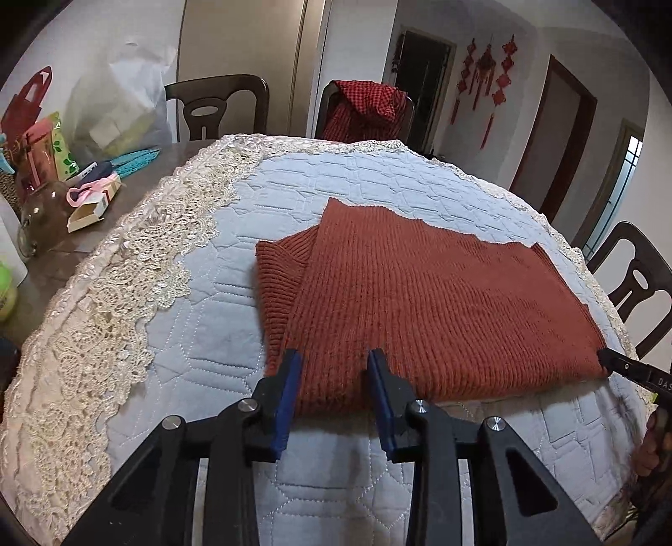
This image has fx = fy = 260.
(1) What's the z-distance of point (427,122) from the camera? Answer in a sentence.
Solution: The camera is 292.2 centimeters from point (427,122).
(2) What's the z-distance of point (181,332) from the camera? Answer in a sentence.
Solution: The camera is 14.4 centimeters from point (181,332).
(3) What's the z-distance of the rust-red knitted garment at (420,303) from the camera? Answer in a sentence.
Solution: The camera is 16.5 centimeters from the rust-red knitted garment at (420,303).
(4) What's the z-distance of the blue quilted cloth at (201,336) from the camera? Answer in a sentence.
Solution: The camera is 14.4 centimeters from the blue quilted cloth at (201,336).
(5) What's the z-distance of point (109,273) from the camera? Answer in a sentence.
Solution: The camera is 17.0 centimeters from point (109,273).
